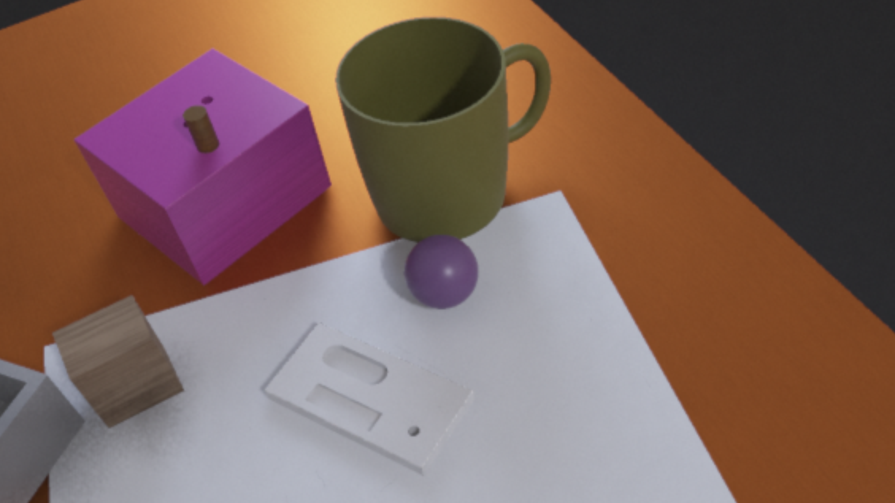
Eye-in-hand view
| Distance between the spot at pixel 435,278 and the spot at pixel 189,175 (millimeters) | 157 |
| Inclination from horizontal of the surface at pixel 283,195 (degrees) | 90 |
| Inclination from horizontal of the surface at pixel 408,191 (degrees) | 87 |
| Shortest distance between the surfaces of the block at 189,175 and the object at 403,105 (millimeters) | 27 |
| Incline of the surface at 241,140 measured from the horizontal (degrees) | 1 |
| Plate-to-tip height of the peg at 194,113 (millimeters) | 25 |
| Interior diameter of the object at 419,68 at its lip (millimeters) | 92 |
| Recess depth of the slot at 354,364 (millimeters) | 5 |
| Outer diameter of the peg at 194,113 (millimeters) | 14 |
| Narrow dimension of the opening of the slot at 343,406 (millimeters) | 13 |
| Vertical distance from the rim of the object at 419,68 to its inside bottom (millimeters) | 92 |
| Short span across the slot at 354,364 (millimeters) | 15 |
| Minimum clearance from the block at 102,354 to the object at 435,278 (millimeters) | 138 |
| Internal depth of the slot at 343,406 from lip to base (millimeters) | 3 |
